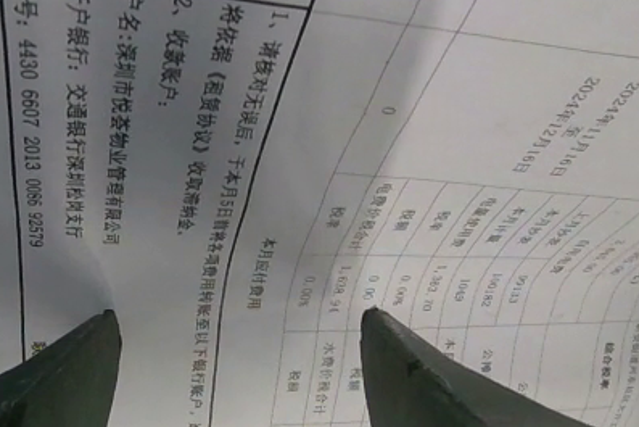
sideways alignment to the files at <205, 102> = 0.5 cm left
gripper advance to level with the files at <205, 102> = 3.2 cm
